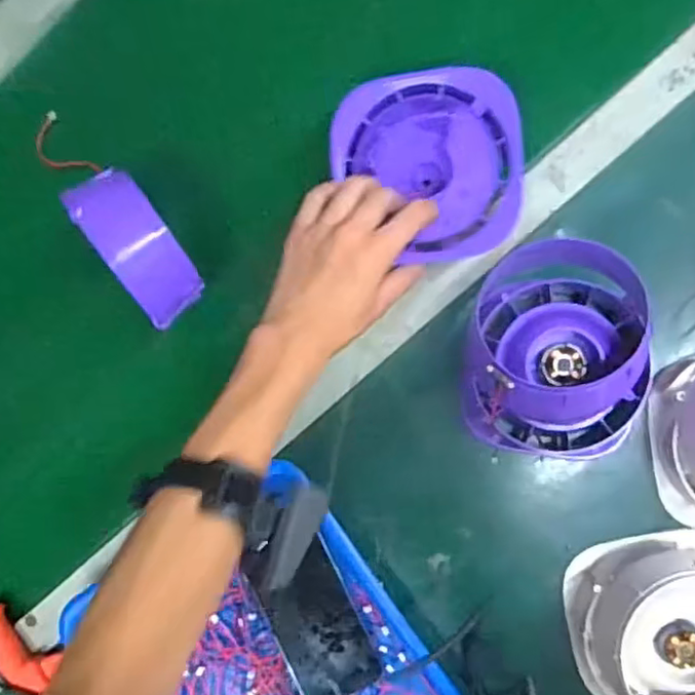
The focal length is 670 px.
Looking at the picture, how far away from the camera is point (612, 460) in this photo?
52.6cm

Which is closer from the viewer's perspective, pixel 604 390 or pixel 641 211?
pixel 604 390

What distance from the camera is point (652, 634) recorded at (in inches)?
18.20

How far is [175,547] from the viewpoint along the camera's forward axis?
1.108ft

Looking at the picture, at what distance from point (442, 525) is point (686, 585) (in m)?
0.19

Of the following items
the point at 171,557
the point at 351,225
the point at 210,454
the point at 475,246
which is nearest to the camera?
the point at 171,557

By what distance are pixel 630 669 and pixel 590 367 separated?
8.80 inches

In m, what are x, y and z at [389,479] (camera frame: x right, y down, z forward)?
(0.036, 0.113, 0.555)

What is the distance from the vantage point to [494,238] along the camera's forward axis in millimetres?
517

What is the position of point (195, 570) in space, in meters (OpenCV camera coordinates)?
(-0.080, 0.118, 0.341)

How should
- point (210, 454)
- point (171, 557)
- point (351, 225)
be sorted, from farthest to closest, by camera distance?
point (351, 225) > point (210, 454) > point (171, 557)

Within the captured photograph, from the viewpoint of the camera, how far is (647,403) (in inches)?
20.49

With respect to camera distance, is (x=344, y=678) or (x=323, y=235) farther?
(x=344, y=678)

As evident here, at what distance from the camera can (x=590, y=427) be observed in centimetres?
48.9

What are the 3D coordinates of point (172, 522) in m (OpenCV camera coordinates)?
(-0.094, 0.095, 0.350)

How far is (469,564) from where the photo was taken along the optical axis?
1.772 feet

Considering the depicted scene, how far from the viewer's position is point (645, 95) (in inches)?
21.56

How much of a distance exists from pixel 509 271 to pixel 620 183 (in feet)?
0.43

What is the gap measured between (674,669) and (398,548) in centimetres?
22.0

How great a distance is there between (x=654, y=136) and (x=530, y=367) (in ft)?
0.72

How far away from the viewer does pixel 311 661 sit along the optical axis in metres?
0.52

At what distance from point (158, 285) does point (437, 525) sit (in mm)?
298

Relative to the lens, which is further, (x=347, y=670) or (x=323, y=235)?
(x=347, y=670)
